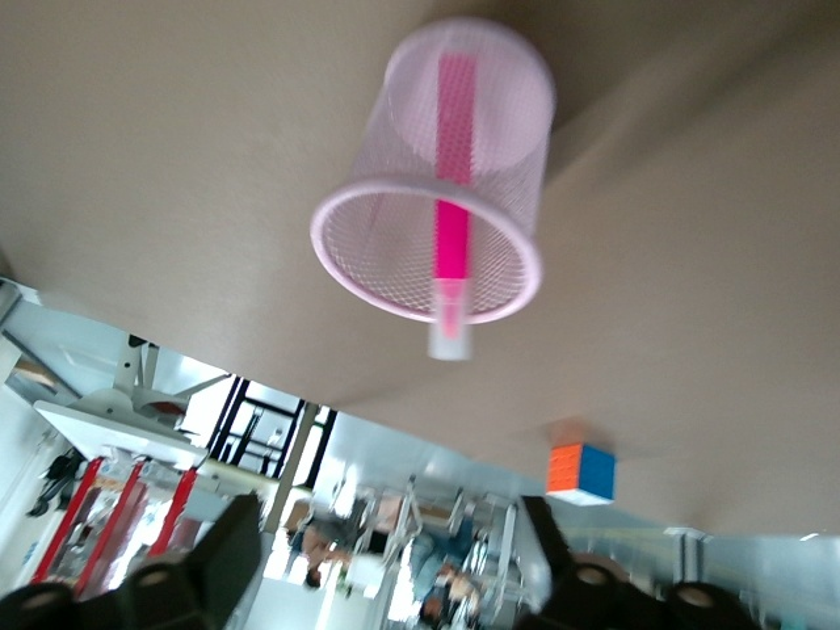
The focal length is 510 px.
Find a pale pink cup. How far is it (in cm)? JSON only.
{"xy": [394, 169], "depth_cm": 18.3}
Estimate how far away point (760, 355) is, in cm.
39.0
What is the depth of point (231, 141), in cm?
30.6
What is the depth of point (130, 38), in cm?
25.5
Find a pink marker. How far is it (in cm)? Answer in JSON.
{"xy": [450, 238], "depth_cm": 22.9}
